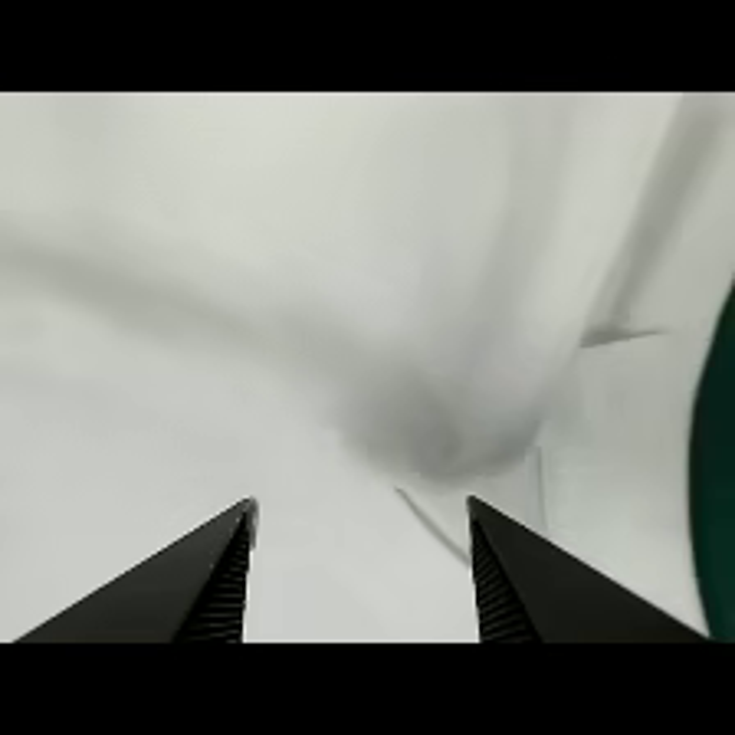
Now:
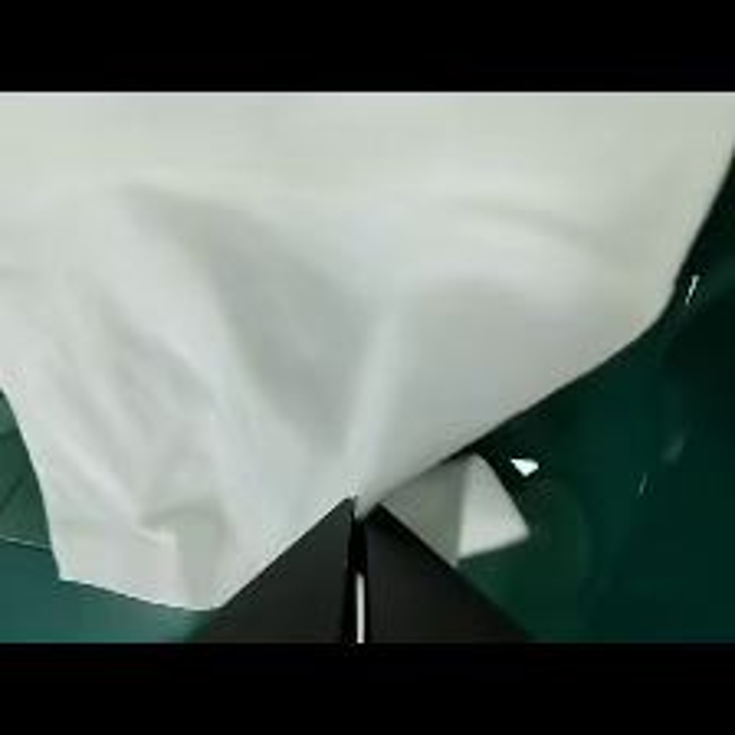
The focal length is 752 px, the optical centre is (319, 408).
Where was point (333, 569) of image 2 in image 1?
on the gripper
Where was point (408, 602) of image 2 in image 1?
on the gripper
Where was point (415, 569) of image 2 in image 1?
on the gripper
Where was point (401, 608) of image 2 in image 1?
on the gripper
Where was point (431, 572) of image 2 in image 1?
on the gripper
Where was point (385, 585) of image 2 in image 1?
on the gripper
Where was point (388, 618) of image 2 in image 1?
on the gripper
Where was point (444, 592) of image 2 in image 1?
on the gripper
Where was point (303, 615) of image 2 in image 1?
on the gripper
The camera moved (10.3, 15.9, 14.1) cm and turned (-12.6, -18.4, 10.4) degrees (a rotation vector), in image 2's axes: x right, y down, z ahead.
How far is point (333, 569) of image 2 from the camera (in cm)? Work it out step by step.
Match in image 1: it moves with the camera, so can't triangulate
Depth by eye ≈ 12.7 cm
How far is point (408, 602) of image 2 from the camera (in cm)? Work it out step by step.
Match in image 1: it moves with the camera, so can't triangulate
Depth by eye ≈ 11.5 cm
